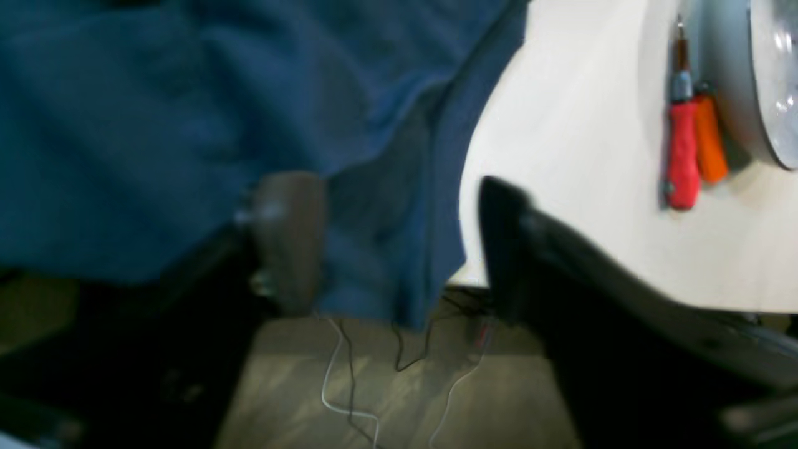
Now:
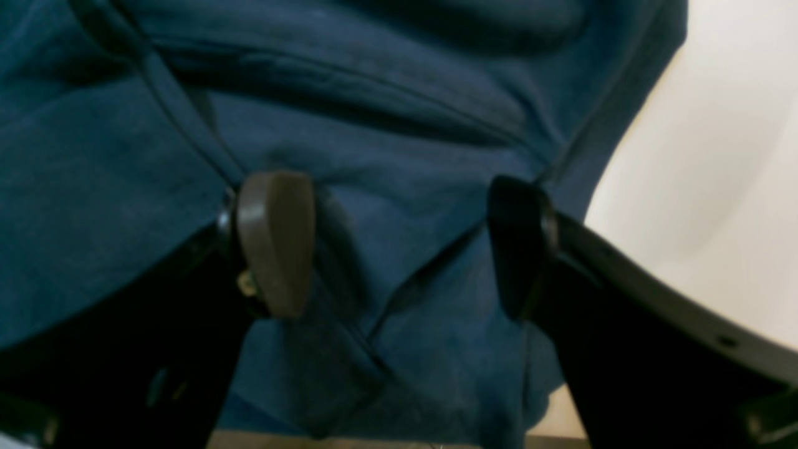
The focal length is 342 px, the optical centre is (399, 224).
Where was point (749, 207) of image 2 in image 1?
[573, 100]
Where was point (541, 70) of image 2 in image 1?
out of view
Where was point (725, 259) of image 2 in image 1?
[561, 137]
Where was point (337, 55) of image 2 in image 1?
out of view
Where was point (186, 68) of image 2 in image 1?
out of view
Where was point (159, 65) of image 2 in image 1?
out of view
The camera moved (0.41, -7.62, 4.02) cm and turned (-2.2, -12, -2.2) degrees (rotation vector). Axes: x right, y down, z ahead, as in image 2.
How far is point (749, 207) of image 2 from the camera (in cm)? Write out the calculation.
Same point in image 1: (573, 100)
Lens distortion: small
With the camera's turn undone = (573, 100) rotated by (2.2, 12, 2.2) degrees = (686, 74)
Disparity in y = 74 − 207 = -133 px
Pixels from centre = 74 − 224 = -150 px
Depth = (focal length × move down − pixels from centre × move ahead) ÷ disparity = (342 × (-7.62) − (-150) × 4.02) ÷ (-133) = (-2606.04 − (-603)) ÷ (-133) = -2003.04 ÷ (-133) = 15.1 cm
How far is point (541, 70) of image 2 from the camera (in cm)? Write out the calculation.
Same point in image 1: out of view, so can't triangulate
Depth ≈ 11.0 cm
